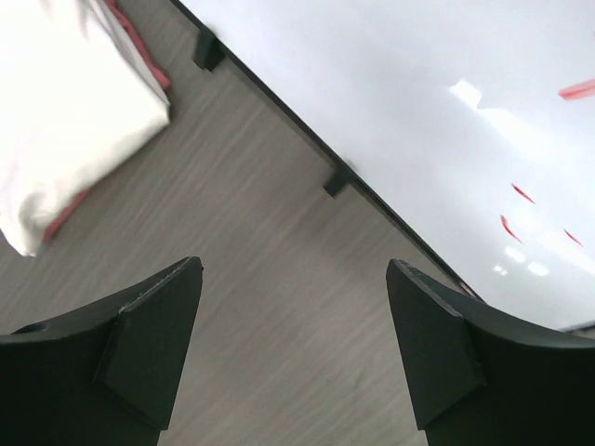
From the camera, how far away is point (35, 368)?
0.057m

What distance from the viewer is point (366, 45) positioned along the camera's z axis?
0.218 meters

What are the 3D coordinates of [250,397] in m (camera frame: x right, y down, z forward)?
(-0.046, 0.166, 0.345)

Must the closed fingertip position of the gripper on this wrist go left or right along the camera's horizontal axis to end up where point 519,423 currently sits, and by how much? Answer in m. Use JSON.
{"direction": "right", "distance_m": 0.043}

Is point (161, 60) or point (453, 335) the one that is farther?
point (161, 60)

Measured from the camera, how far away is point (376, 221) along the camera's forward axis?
11.84 inches

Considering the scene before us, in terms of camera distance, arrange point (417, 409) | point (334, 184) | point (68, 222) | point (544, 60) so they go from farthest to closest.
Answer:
point (68, 222) > point (334, 184) > point (544, 60) > point (417, 409)

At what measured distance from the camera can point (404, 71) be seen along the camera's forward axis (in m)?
0.214

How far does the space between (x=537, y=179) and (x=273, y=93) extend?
0.183 m

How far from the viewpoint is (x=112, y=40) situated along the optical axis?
0.296 m

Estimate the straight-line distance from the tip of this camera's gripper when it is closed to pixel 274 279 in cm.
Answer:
18.3

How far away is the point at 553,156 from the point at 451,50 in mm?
81

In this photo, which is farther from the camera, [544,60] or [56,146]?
[56,146]

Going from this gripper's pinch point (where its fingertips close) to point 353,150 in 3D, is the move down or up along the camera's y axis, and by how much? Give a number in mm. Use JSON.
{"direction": "up", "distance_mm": 69}

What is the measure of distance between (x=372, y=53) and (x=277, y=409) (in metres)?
0.308

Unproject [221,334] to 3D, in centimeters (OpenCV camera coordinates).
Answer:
(-7.4, 10.6, 34.7)

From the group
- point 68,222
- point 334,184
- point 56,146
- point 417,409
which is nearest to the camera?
point 417,409

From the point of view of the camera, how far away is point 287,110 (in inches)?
10.69

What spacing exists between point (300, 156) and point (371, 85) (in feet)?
0.325

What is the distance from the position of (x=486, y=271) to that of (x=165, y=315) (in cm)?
22.8

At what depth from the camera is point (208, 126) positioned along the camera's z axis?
1.090 feet

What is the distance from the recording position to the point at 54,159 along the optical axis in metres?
0.319

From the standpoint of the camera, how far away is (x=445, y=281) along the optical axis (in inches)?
11.43

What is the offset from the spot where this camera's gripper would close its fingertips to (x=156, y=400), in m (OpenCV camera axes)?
(-0.038, 0.034, -0.045)

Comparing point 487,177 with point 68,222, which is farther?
point 68,222

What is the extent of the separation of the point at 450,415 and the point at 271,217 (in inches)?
9.78

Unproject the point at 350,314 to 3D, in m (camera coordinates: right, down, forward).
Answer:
(0.045, 0.079, 0.313)
